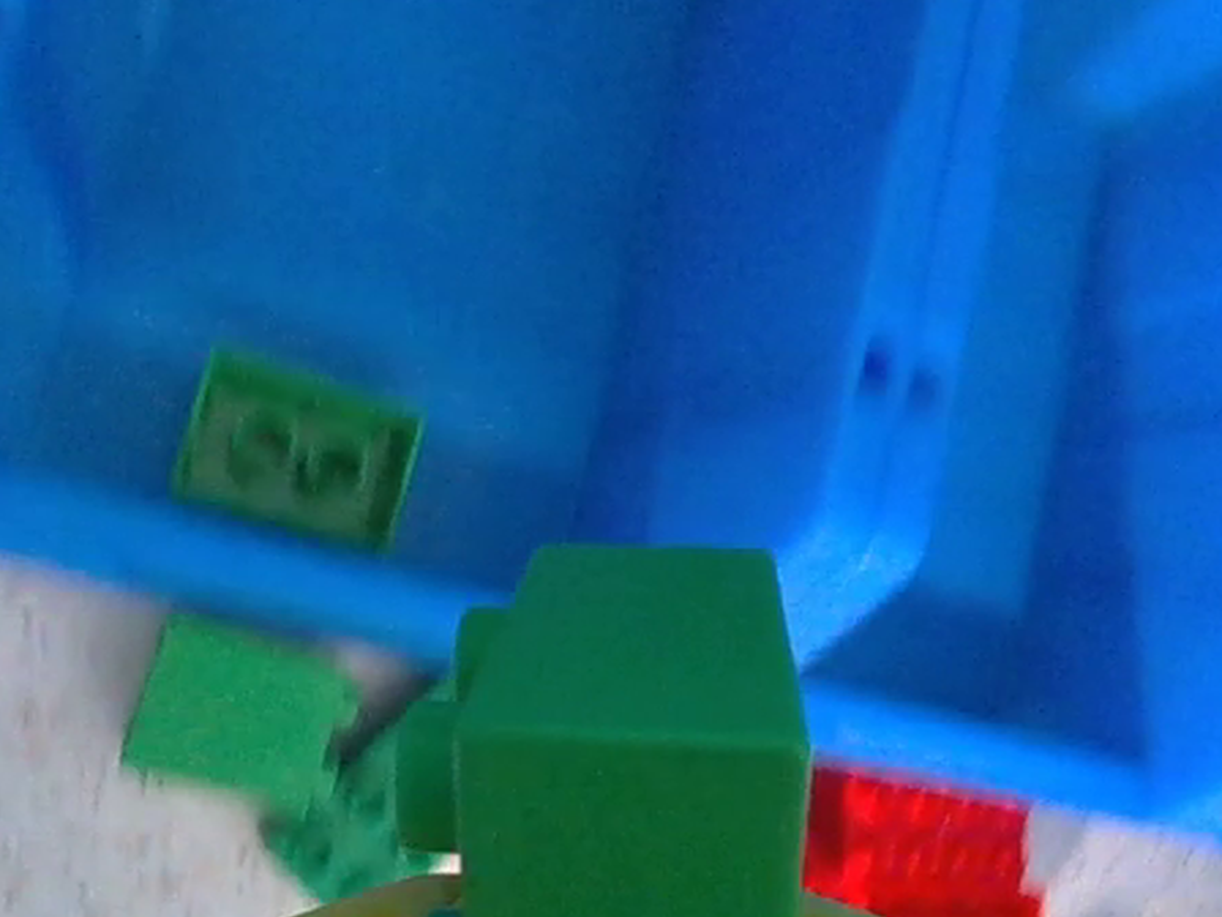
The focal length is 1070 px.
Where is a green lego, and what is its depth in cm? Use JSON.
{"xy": [287, 451], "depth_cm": 23.3}
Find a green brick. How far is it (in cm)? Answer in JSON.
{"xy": [238, 710], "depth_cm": 21.7}
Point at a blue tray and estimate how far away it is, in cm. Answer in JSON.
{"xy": [972, 255], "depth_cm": 18.8}
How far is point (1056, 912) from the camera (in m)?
0.336
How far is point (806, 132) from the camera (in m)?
0.217
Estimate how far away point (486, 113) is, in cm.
27.0
